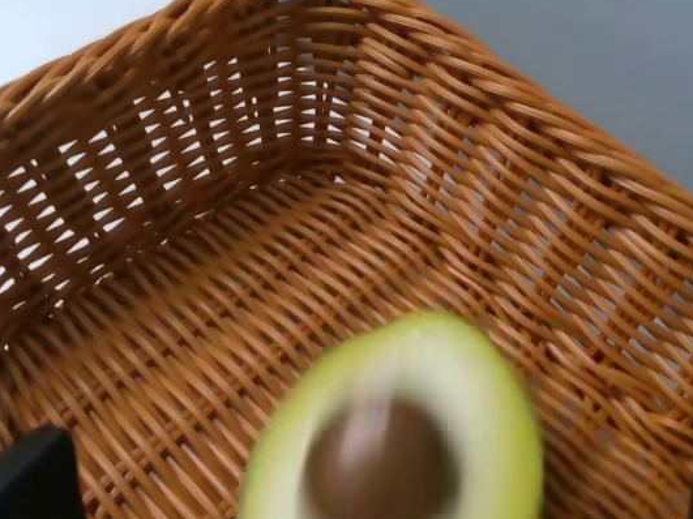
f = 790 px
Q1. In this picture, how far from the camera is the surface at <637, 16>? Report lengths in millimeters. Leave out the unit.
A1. 355

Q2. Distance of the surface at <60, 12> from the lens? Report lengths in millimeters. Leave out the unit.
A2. 384

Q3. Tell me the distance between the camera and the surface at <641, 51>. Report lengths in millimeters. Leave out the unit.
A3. 363

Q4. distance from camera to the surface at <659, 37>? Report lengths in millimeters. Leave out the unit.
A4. 353

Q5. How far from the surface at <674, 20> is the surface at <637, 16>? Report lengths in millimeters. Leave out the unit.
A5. 17

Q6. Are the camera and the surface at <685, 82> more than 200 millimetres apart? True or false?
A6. True

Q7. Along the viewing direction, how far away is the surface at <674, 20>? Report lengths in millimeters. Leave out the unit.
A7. 345

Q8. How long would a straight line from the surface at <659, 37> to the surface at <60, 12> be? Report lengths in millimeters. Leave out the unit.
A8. 278

